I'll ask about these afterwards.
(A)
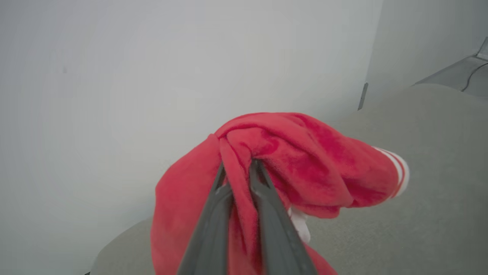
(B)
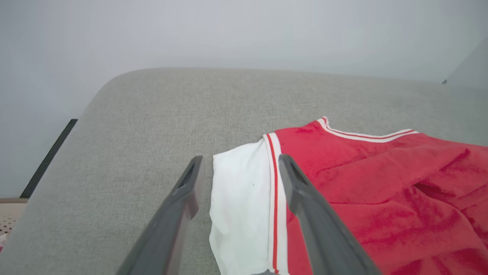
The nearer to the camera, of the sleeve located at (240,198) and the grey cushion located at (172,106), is the sleeve.
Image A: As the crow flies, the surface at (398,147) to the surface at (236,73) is 44 centimeters.
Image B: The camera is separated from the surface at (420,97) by 36 centimeters.
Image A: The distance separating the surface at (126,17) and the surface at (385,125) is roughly 66 centimeters.
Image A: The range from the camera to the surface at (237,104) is 50 centimeters.
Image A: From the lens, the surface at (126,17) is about 30 centimeters away.
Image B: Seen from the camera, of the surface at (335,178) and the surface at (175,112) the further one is the surface at (175,112).
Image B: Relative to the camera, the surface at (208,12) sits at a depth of 43 centimeters.
